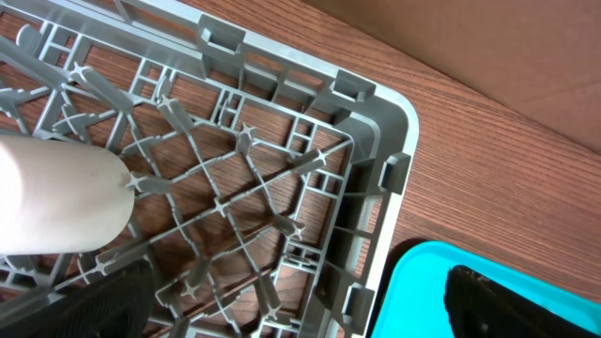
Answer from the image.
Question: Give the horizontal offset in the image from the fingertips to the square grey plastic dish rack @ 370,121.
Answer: right: 5.8 centimetres

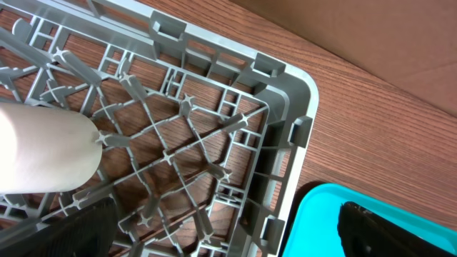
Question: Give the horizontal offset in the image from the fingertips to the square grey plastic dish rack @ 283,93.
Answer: right: 5.9 centimetres

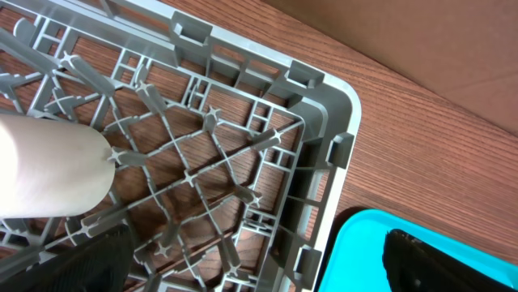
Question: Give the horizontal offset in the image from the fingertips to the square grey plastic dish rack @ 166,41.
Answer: left: 8.0 centimetres

